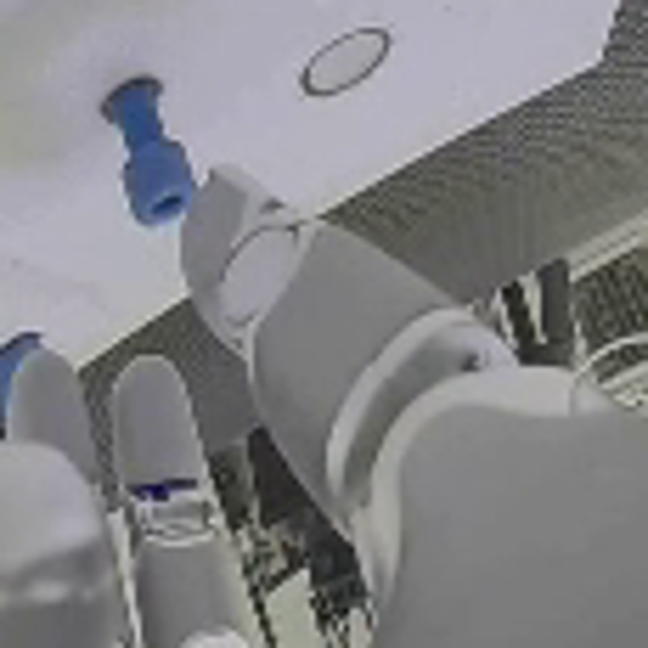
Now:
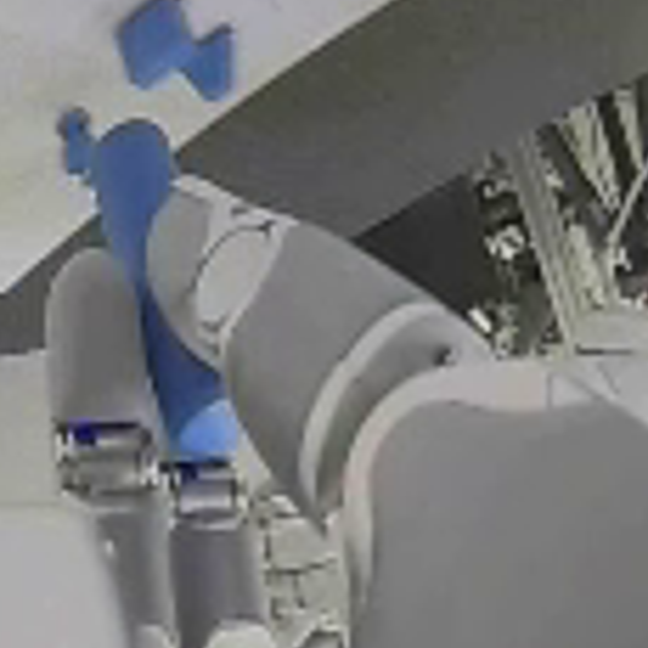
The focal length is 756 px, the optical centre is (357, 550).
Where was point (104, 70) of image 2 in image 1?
out of view
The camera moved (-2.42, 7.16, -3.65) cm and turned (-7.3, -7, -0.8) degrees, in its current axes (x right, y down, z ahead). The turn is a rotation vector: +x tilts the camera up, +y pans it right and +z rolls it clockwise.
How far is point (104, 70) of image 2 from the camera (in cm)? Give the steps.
Same point in image 1: out of view, so can't triangulate
Depth: about 23.6 cm
